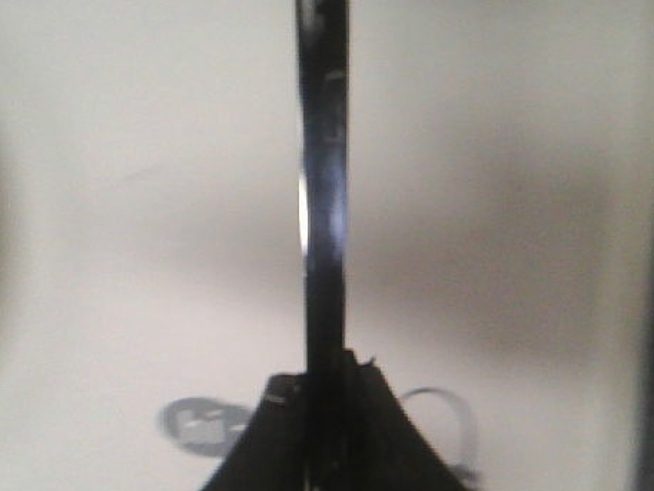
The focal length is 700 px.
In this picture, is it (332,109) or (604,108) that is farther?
(604,108)

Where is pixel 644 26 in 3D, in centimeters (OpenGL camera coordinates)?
(8.1, 5.6, -18.2)

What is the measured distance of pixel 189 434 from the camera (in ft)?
0.672

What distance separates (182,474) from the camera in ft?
0.678

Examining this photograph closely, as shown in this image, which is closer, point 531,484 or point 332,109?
point 332,109

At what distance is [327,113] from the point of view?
10.9cm

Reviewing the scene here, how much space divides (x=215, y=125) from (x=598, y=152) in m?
0.102

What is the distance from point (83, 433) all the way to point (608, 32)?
0.182 metres

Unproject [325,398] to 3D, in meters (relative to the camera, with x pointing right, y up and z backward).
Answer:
(0.000, -0.022, -0.102)

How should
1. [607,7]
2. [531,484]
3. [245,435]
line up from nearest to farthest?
[245,435] < [607,7] < [531,484]

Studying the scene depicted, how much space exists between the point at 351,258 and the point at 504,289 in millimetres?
43

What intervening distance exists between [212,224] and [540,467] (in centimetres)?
11.5

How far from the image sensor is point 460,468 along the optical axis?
20.3 cm

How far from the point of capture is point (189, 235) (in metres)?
0.196

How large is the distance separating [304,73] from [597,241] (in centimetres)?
11.6

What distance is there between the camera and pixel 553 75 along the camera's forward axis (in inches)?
7.28

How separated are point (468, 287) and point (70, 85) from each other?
0.399 ft

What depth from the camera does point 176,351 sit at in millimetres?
201

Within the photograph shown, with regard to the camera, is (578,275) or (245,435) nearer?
(245,435)

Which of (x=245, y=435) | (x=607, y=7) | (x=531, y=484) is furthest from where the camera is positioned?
(x=531, y=484)

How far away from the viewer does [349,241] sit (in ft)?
0.637

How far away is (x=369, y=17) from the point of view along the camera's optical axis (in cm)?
18.5

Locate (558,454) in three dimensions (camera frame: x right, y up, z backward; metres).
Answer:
(0.065, -0.058, -0.201)
